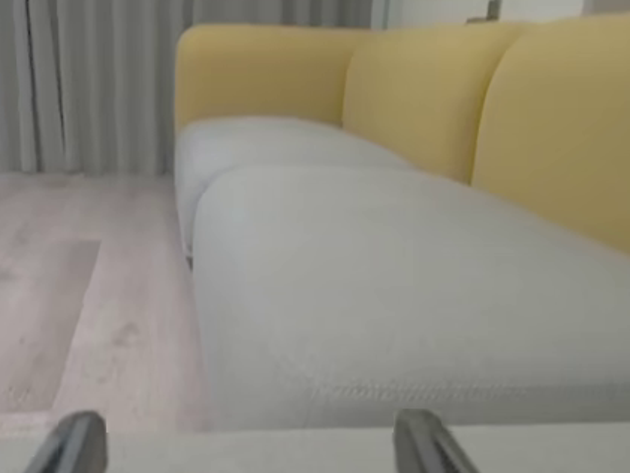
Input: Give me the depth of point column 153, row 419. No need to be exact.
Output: Depth: 1.2 m.
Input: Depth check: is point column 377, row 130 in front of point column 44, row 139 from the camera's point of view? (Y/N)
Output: Y.
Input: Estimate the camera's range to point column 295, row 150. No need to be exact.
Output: It's roughly 1.9 m from the lens.
